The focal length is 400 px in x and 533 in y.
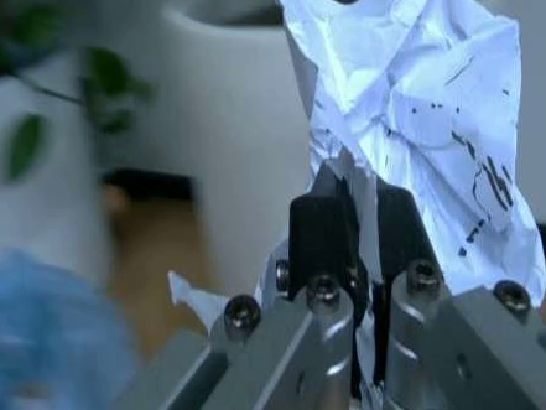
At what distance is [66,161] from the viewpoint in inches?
33.32

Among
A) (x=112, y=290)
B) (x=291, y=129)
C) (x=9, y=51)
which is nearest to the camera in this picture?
(x=291, y=129)

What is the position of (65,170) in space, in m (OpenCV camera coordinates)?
(-0.422, -0.054, 0.846)

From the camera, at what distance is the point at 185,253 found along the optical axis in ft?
3.445

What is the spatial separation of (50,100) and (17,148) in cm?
18.4

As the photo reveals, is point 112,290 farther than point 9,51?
Yes

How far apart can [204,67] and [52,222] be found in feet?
1.908

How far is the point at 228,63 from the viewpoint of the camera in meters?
0.383

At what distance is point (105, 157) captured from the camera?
129.8 cm

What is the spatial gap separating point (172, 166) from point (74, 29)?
1.320 ft

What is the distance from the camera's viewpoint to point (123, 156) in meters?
1.293

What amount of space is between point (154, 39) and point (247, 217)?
0.782m

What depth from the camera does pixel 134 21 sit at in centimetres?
109.0

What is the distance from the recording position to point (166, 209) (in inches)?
47.54

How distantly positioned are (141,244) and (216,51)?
78.8 centimetres

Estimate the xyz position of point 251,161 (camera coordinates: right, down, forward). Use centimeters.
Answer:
(-2.0, -3.3, 40.8)

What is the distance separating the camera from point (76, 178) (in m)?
0.878

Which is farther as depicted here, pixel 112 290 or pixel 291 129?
pixel 112 290

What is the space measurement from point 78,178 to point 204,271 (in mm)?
315

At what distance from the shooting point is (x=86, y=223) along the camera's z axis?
91.8 centimetres

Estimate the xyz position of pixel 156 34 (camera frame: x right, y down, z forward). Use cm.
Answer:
(-30.7, -34.2, 107.5)

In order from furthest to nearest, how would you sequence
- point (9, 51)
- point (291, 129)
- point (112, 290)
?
point (112, 290), point (9, 51), point (291, 129)
